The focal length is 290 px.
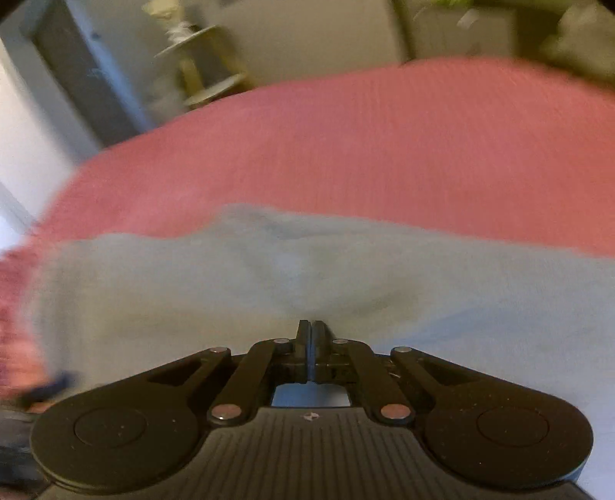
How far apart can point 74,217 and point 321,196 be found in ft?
2.067

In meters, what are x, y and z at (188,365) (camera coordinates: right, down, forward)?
(-0.038, 0.031, 0.077)

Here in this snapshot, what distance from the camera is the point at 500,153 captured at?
235 mm

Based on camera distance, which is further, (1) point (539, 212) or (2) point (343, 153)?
(2) point (343, 153)

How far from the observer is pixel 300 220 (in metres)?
0.198

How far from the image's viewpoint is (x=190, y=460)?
0.040 m

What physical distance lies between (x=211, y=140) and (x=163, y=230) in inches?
7.51

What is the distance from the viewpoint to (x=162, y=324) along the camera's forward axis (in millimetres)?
214

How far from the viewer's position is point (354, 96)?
379 mm

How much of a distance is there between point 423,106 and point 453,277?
0.897ft

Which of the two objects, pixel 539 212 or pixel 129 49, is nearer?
pixel 539 212

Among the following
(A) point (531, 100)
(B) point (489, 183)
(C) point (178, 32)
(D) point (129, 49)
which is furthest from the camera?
(D) point (129, 49)

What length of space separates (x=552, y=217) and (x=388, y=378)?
220 millimetres

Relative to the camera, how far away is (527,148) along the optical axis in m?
0.228

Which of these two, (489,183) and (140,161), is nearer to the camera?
(489,183)

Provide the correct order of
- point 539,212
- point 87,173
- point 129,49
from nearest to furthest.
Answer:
point 539,212, point 87,173, point 129,49

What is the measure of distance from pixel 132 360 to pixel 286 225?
0.593 ft

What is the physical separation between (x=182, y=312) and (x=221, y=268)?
0.050 metres

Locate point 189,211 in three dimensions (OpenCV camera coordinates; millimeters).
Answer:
(-154, -62, 335)

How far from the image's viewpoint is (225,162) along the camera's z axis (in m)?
0.369

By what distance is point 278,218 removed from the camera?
0.666ft

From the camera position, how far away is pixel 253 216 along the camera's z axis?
21.0 centimetres

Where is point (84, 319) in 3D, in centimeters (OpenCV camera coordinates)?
(-27.3, 7.1, 26.0)
